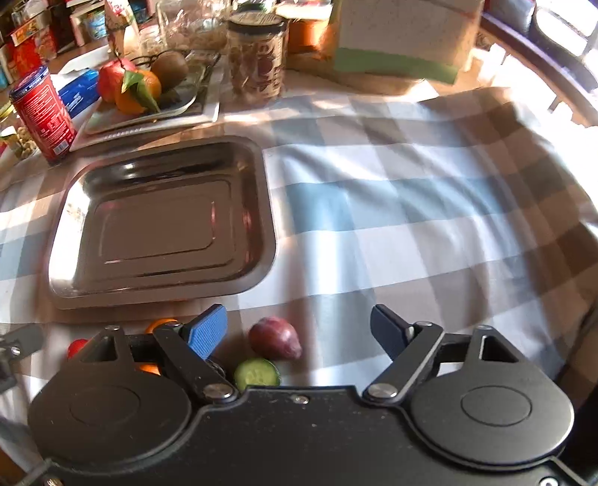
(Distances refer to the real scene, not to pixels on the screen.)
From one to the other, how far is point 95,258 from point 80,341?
0.10 meters

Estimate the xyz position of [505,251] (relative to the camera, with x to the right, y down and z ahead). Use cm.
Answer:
(25.8, 1.0, 28.4)

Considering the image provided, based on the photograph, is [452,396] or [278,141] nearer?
[452,396]

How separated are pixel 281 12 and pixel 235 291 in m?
0.45

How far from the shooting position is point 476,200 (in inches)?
12.54

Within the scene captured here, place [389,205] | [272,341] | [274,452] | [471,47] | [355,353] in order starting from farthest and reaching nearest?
1. [471,47]
2. [389,205]
3. [355,353]
4. [272,341]
5. [274,452]

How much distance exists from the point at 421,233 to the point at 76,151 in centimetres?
50.3

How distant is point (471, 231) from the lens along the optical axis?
0.29 meters

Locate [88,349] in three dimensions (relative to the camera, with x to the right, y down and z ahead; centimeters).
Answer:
(-6.7, 3.3, 6.4)

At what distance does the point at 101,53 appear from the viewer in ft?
1.68

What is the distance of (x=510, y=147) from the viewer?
0.34m

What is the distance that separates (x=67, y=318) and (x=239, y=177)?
24.7 cm

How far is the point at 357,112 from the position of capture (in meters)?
0.38

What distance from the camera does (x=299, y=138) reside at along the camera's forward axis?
1.120 feet

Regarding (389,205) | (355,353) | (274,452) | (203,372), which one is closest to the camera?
(274,452)

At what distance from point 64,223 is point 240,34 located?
0.31m

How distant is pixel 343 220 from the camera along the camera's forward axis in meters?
0.28

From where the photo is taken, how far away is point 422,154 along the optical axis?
348 mm

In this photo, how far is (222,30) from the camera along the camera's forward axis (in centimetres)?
42.7

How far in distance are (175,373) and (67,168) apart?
42.0 centimetres

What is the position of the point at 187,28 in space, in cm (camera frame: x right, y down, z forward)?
(-22.9, -43.3, 40.2)

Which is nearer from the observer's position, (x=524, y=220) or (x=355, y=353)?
(x=355, y=353)
